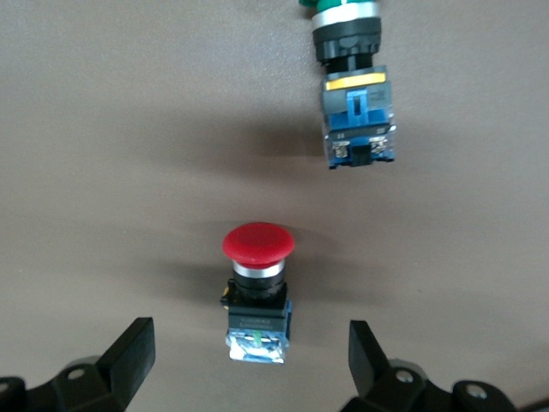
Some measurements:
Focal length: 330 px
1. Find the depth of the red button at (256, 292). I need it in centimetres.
17.9 centimeters
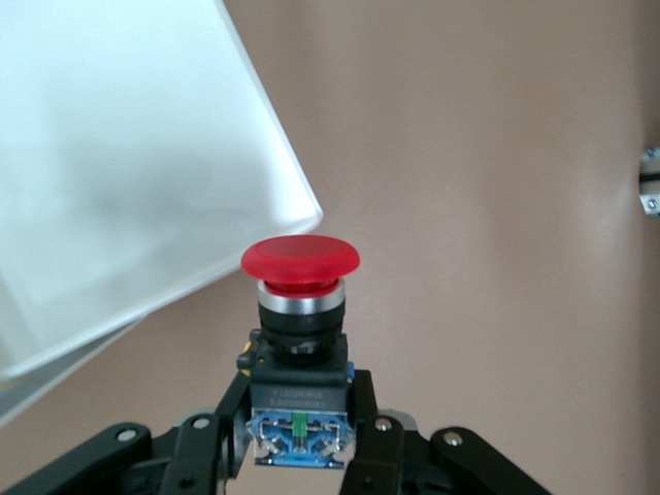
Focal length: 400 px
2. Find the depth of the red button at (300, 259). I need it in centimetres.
12.3 centimeters
